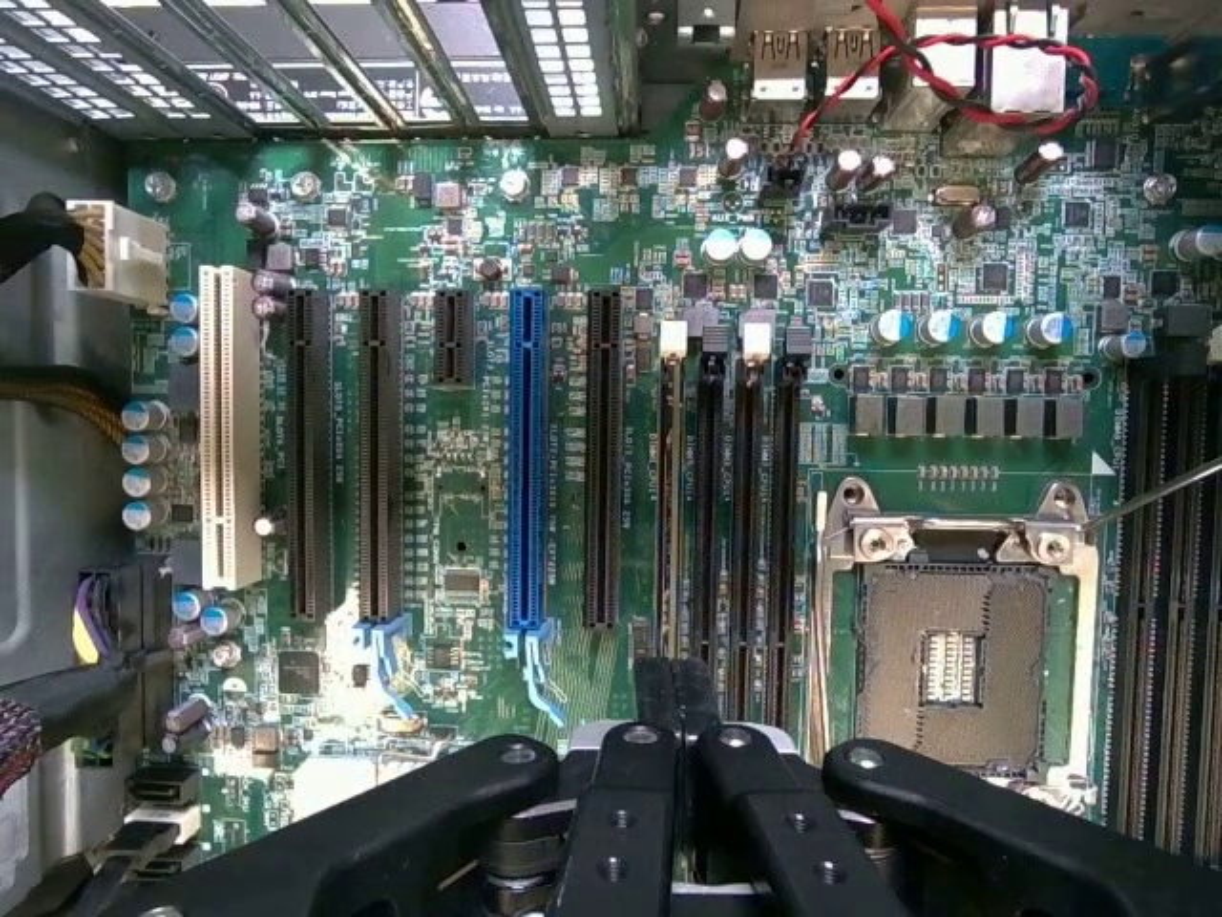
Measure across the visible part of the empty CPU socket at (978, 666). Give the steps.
Real size ≈ 4.8 cm
Opposite edges: (864, 661), (1043, 670)
Size in the image = √((1043 - 864)² + (670 - 661)²) = 179 px
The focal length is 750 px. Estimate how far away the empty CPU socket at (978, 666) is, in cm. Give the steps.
Distance = focal length × real size / size in the image = 750 × 4.8 / 179 = 20.1 cm
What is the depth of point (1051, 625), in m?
0.201
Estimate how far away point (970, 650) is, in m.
0.201
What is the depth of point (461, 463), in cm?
20.8
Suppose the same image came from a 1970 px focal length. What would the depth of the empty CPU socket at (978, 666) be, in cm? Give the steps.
Distance = focal length × real size / size in the image = 1970 × 4.8 / 179 = 52.8 cm
